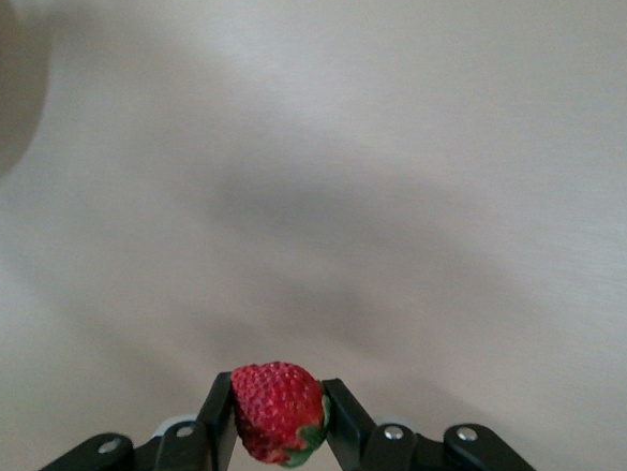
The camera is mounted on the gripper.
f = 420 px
<question>If you measured from the camera, how much farther would the spot at pixel x=139, y=69 be than the spot at pixel x=546, y=340 (metres)?</question>
<answer>0.078</answer>
<question>Please compare the spot at pixel x=187, y=127 and the spot at pixel x=466, y=267 and say which is nearer to the camera.</question>
<answer>spot at pixel x=466, y=267</answer>
<question>Give me the direct distance from the spot at pixel x=596, y=382 to the spot at pixel x=466, y=267. Give it in metres.</question>
<answer>0.073</answer>
<question>Give me the depth of the spot at pixel x=554, y=389. Give it in metres.</question>
<answer>0.185</answer>
